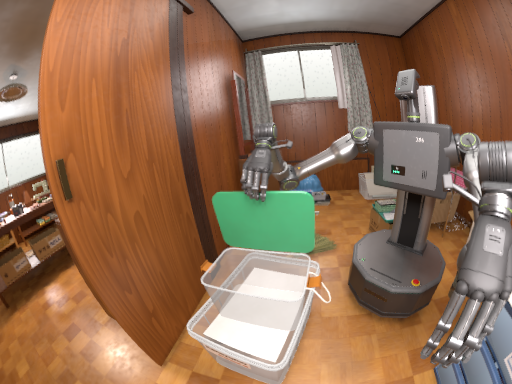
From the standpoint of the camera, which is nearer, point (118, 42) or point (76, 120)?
point (76, 120)

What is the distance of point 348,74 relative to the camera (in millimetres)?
2039

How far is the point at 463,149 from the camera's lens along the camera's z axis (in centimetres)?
39.4

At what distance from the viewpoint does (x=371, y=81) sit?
210.4cm

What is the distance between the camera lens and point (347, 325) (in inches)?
29.87

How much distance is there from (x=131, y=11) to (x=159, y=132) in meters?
0.645

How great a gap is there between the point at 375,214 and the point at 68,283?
2891 mm

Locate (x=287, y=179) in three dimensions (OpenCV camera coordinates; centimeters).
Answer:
(15.0, -6.0, 92.1)

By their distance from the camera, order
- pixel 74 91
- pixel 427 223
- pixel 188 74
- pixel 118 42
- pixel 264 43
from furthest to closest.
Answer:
pixel 264 43 → pixel 188 74 → pixel 427 223 → pixel 118 42 → pixel 74 91

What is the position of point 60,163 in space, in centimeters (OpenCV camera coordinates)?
(-54.9, -8.0, 34.6)

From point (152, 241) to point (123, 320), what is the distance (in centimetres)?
36.8

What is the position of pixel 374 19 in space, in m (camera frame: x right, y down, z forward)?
(1.509, -2.197, 1.449)

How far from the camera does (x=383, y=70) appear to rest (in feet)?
6.536

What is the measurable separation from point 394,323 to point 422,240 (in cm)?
46.8

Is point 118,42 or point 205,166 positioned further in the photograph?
point 205,166

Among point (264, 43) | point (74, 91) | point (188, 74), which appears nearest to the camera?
point (74, 91)

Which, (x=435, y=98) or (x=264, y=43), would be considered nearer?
(x=435, y=98)

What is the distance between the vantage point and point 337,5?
52.10 inches

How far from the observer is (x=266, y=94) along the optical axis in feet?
7.883

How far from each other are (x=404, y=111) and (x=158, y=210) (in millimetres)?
1270

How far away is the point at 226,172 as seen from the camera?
1.701m

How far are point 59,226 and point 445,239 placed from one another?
276.8cm

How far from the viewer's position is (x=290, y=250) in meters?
0.736
